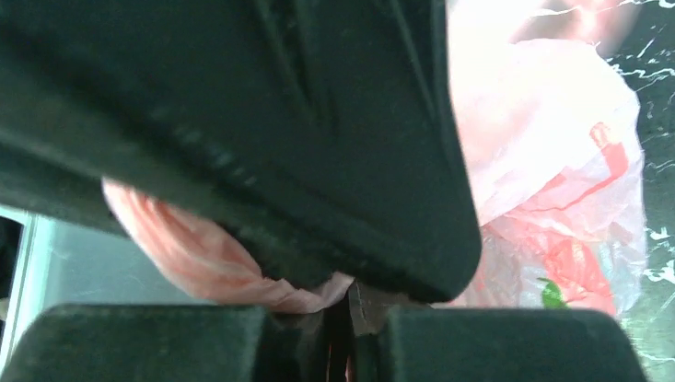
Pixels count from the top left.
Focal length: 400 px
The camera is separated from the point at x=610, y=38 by 32.4 centimeters.
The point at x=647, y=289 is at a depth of 28.0 centimeters.
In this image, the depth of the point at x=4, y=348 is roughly 62.3 centimeters.
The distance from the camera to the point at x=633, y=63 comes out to 31.2 centimeters.
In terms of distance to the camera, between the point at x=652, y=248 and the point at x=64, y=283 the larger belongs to the point at x=64, y=283.
